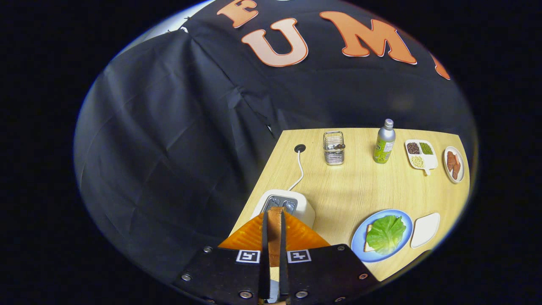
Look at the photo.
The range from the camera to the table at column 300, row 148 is 65.1 centimeters.
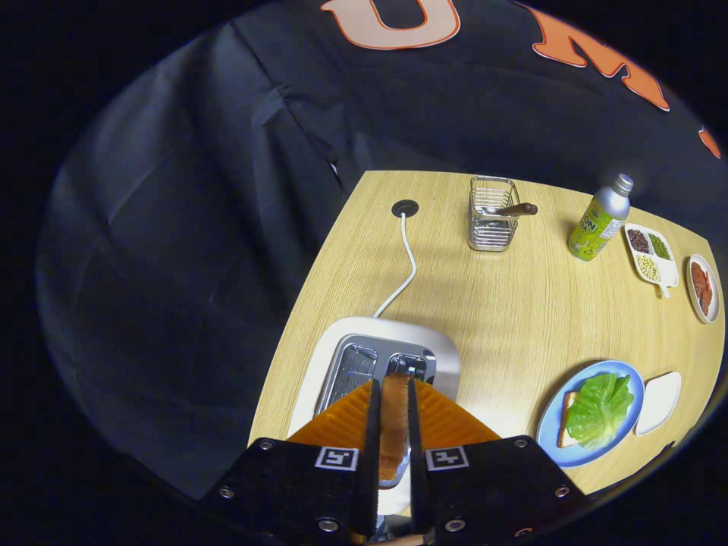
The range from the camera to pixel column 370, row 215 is 52.5 centimeters.
